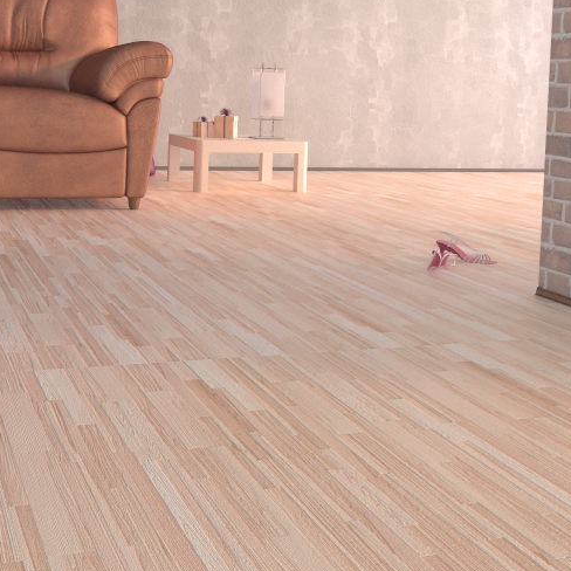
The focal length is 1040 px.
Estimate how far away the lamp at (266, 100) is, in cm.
506.6
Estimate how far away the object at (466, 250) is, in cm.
312.7
